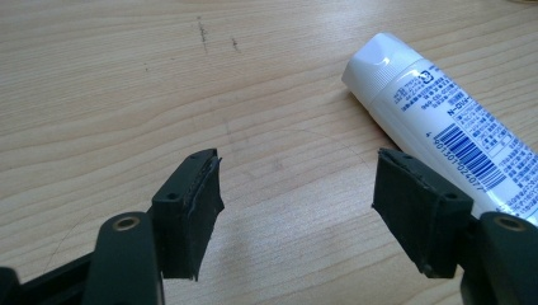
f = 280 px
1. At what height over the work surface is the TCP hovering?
Approximately 1.4 inches.
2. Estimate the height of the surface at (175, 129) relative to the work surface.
Approximately 0.0 inches.
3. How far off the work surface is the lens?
Approximately 5.5 inches.
